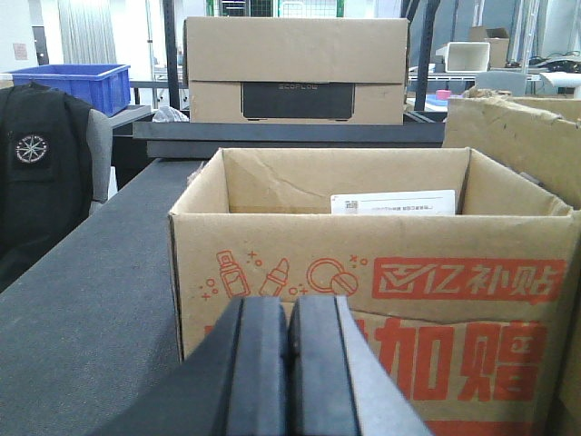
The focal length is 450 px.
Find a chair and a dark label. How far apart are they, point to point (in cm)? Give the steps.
Chair: at (45, 173), depth ≈ 98.4 cm
Dark label: at (298, 103), depth ≈ 102.7 cm
Difference across the image ≈ 57.5 cm
Depth difference = 102.7 − 98.4 = 4.3 cm
Straight-line distance = √(difference across the image² + depth difference²) = √(57.5² + 4.3²) = 57.7 cm
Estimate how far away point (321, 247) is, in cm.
22.4
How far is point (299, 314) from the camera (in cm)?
9.0
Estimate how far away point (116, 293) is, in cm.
45.6
